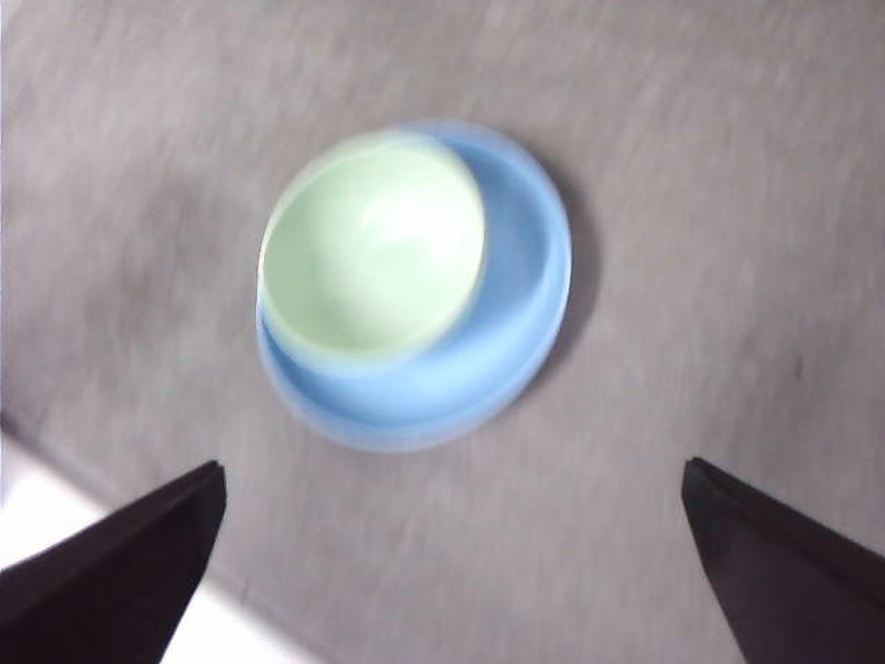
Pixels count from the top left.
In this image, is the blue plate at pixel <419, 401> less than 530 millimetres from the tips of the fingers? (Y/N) Y
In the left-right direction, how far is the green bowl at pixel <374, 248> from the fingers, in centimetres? left by 5 centimetres
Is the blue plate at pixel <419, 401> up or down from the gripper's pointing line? down
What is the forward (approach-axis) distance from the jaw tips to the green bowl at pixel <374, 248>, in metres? 0.27 metres
